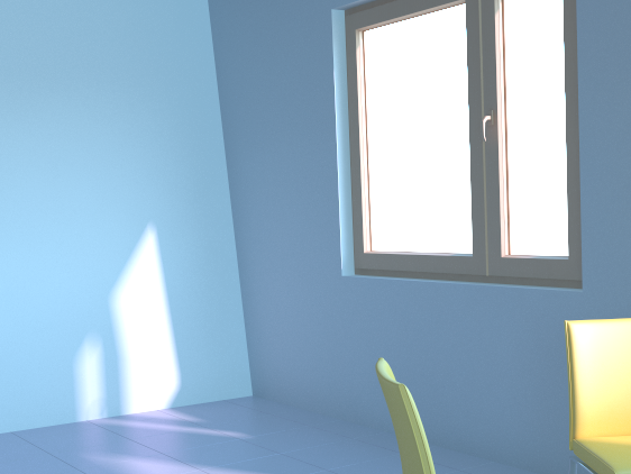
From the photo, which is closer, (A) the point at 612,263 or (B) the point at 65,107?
(A) the point at 612,263

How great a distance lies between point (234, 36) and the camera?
5.53 meters

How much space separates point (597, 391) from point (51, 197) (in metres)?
3.17

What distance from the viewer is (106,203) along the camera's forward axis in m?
5.24

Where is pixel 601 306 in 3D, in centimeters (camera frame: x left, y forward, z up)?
(-100, 351, -24)

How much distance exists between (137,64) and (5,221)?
1.16 metres

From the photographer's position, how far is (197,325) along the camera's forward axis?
5.44 metres

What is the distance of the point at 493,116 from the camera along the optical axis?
3.98 metres

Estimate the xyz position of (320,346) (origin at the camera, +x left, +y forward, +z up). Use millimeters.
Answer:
(-25, 4986, -551)

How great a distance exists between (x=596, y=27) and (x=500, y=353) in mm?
1289

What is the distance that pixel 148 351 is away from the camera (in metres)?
5.27

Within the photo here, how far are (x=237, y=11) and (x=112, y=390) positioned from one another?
215 centimetres

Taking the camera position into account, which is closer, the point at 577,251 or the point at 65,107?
the point at 577,251

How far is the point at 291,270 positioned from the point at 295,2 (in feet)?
4.42

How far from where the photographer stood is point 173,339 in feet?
17.6

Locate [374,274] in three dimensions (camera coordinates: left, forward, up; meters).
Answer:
(-0.28, 4.71, -0.18)

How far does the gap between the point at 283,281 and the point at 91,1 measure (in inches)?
71.3

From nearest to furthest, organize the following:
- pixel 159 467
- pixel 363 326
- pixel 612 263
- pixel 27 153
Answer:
1. pixel 612 263
2. pixel 159 467
3. pixel 363 326
4. pixel 27 153

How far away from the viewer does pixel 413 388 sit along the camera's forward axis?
4.39m

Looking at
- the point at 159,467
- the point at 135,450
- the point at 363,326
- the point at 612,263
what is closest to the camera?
the point at 612,263

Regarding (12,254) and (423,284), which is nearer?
(423,284)

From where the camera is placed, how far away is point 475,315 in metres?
4.04

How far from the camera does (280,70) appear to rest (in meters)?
5.16
